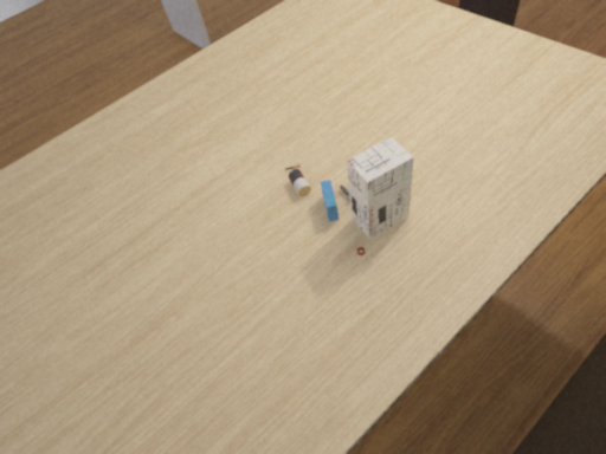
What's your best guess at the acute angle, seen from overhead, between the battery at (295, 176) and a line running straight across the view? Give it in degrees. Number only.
66
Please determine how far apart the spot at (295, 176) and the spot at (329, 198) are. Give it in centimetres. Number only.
12.1
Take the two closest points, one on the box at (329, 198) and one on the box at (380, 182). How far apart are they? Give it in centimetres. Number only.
2.8
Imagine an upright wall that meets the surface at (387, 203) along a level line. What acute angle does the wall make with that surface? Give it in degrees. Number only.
0
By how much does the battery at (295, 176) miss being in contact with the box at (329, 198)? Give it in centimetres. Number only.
2.9
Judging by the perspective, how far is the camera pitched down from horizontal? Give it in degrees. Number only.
53
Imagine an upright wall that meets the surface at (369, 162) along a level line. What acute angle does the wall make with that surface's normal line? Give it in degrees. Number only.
0
